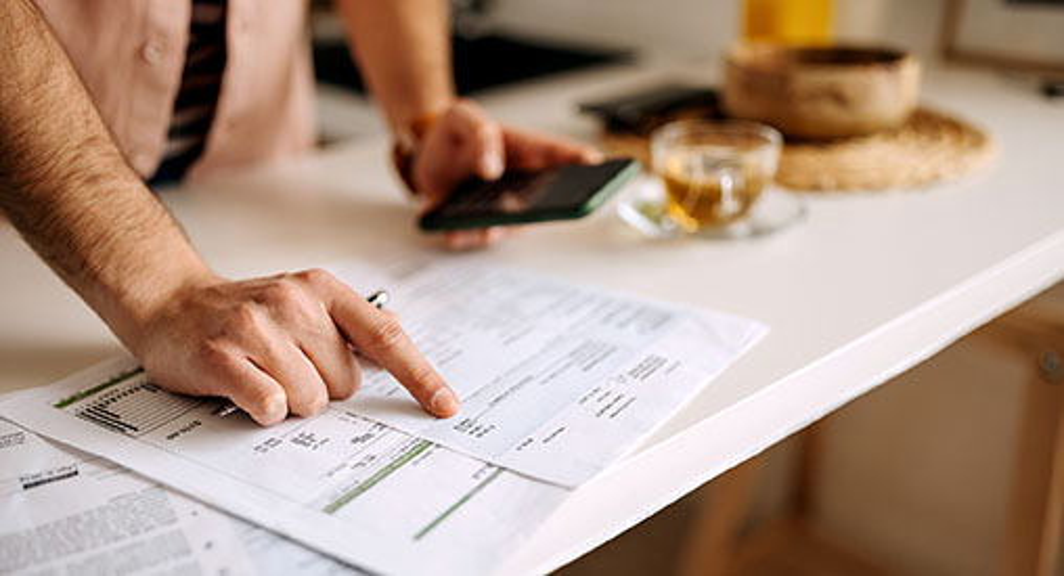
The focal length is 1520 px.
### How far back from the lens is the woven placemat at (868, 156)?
1256 millimeters

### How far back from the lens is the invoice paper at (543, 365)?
922 millimeters

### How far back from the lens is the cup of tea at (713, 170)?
1145 millimeters

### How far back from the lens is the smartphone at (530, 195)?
1090 millimeters

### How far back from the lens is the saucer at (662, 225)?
1124 millimeters

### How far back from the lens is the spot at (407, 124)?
1303 millimeters

